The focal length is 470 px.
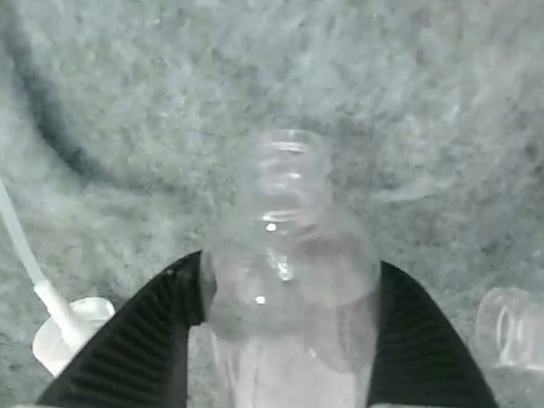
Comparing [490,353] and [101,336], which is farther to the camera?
[490,353]

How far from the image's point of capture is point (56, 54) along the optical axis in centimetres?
11.2

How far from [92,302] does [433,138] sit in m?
0.110

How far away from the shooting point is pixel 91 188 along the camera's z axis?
0.412 ft

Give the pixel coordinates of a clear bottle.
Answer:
(290, 248)

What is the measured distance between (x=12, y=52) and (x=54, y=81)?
0.011 meters

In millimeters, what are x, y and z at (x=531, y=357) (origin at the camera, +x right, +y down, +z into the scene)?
(79, 47, 142)

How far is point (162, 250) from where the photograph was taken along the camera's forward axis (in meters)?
0.136

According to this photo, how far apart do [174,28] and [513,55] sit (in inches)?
3.05

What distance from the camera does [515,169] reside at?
117 millimetres

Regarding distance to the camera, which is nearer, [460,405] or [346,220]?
[460,405]

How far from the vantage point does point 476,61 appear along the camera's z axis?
10.6cm

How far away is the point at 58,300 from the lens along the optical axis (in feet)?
0.444

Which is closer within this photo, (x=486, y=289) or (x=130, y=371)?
(x=130, y=371)

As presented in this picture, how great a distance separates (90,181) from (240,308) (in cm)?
5.2

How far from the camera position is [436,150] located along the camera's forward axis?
116 millimetres

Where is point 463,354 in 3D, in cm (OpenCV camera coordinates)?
(3.8, 3.0, 9.2)

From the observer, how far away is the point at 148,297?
0.112 meters
